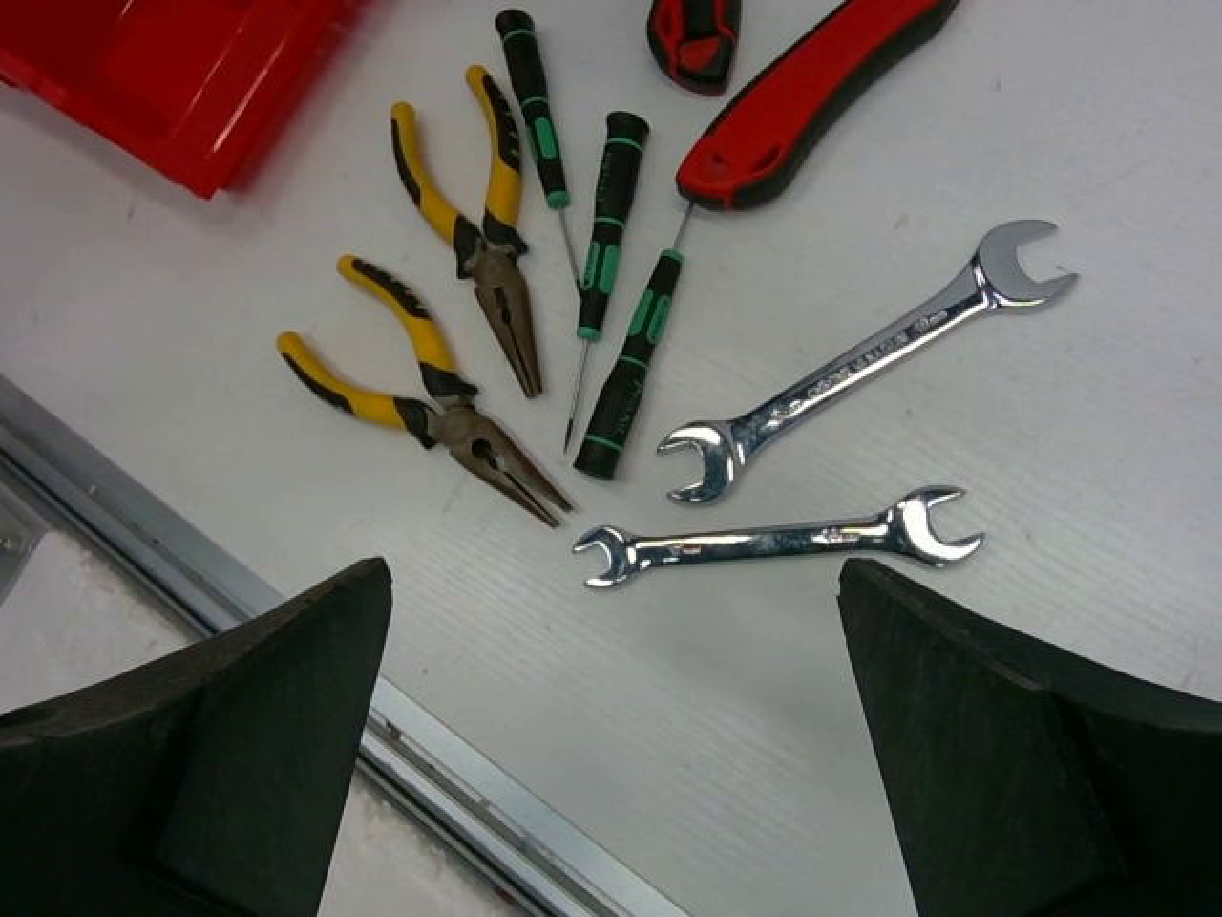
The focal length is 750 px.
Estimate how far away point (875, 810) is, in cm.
25.7
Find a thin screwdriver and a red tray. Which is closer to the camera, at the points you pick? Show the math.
Thin screwdriver: pixel (621, 396), depth ≈ 29.7 cm
Red tray: pixel (180, 81), depth ≈ 41.1 cm
Depths: 29.7 < 41.1
Closer to the camera: thin screwdriver
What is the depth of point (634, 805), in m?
0.279
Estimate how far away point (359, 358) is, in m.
0.347
